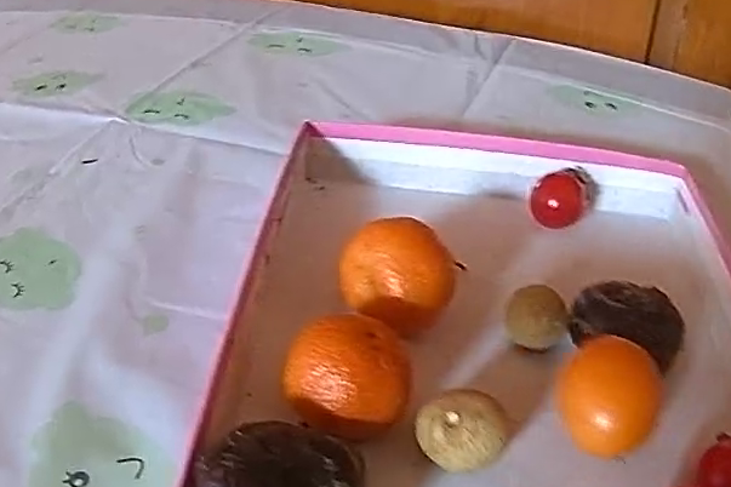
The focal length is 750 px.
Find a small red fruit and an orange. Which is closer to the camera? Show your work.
Small red fruit: pixel (563, 196), depth: about 32.1 cm
Orange: pixel (348, 366), depth: about 21.4 cm
Comparison: 21.4 < 32.1
Closer to the camera: orange
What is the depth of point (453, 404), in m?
0.217
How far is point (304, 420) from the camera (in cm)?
22.6
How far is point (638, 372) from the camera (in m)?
0.216
